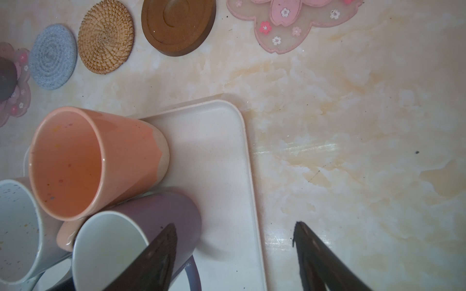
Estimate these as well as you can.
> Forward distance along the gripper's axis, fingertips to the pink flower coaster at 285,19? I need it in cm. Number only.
16.9
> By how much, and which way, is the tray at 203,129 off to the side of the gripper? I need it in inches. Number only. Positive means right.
-1.6
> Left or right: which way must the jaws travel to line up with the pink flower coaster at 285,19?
right
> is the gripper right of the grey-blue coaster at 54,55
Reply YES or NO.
YES.
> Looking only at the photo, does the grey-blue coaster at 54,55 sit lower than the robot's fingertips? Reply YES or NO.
NO.
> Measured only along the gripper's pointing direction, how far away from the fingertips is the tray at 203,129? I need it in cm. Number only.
13.0
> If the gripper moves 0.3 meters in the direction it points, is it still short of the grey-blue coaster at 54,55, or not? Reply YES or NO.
NO.
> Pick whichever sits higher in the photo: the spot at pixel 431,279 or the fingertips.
The fingertips.
